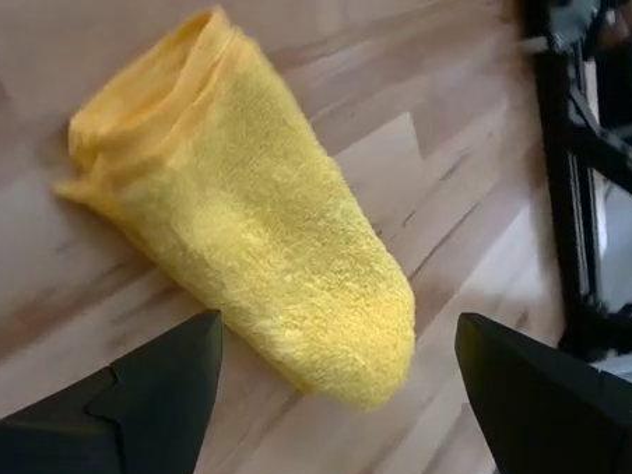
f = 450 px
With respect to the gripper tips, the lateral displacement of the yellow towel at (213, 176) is 43mm to the left.
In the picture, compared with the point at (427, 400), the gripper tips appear higher.
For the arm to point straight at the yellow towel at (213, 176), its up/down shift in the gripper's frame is 28mm up.
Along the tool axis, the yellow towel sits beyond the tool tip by 60mm.
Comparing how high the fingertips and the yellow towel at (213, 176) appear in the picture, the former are lower.
